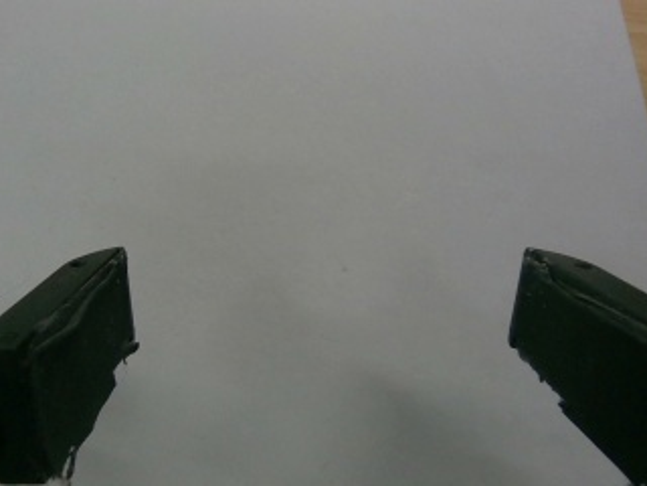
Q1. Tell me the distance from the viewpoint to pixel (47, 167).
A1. I'd estimate 15.4 centimeters.

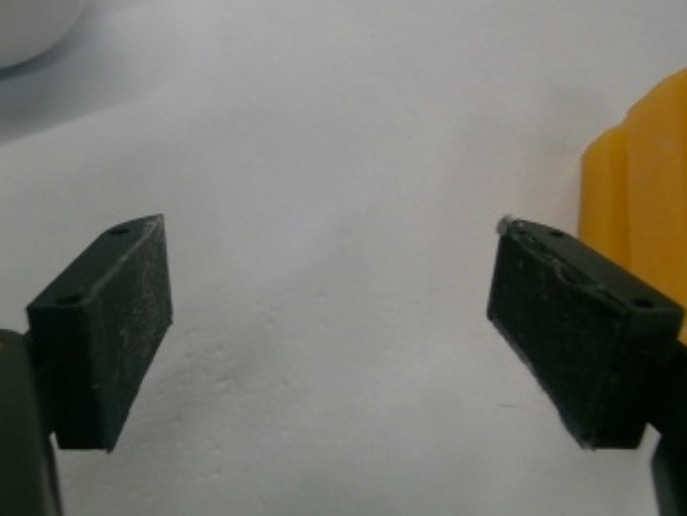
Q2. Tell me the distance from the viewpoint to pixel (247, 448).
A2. I'd estimate 13.1 centimeters.

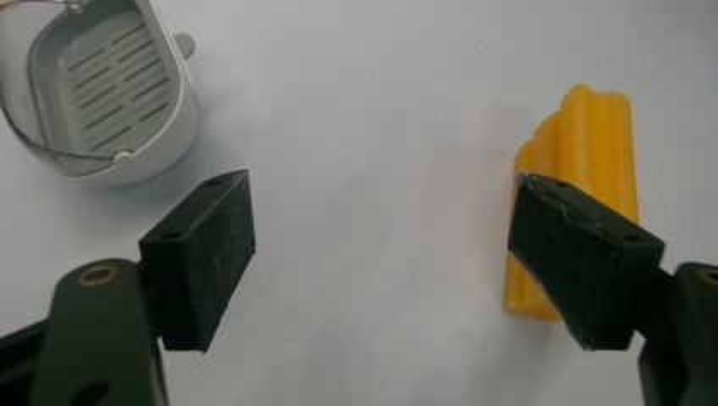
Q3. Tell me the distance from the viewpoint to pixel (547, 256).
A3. I'd estimate 9.0 centimeters.

